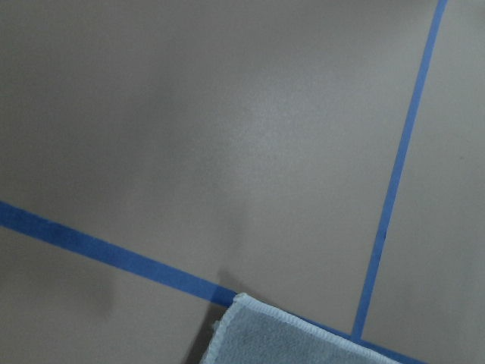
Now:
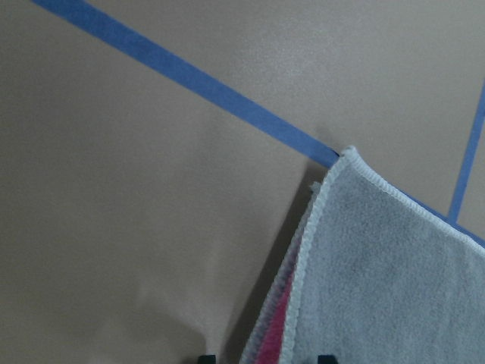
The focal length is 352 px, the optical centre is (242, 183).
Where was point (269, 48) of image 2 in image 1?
[172, 213]
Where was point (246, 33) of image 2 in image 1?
[151, 204]
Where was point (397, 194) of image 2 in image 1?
[297, 323]
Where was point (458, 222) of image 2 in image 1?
[362, 337]
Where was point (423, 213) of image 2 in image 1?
[325, 336]
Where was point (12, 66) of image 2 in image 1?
out of view
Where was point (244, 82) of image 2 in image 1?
[148, 245]
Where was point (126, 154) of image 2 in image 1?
[37, 323]
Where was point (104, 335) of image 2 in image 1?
out of view
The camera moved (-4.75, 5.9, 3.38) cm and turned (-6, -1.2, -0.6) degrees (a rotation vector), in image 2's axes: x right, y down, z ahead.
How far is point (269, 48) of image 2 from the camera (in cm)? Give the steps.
Match in image 1: (172, 213)
Lens distortion: small
Corrected for the turn = (172, 213) rotated by (6, 1.2, 0.6) degrees = (180, 175)
Disparity in y = 175 - 48 = 127 px
Pixels from centre = 175 - 183 = -8 px
Depth = (focal length * move down - pixels from centre * move ahead) / disparity = (352 * 5.9 - (-8) * 3.38) / 127 = (2076.8 - (-27.04)) / 127 = 2103.84 / 127 = 16.6 cm
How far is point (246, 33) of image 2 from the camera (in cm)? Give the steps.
Match in image 1: (151, 204)
Lens distortion: small
Corrected for the turn = (151, 204) rotated by (6, 1.2, 0.6) degrees = (159, 166)
Disparity in y = 166 - 33 = 133 px
Pixels from centre = 166 - 183 = -17 px
Depth = (focal length * move down - pixels from centre * move ahead) / disparity = (352 * 5.9 - (-17) * 3.38) / 133 = (2076.8 - (-57.46)) / 133 = 2134.26 / 133 = 16.0 cm
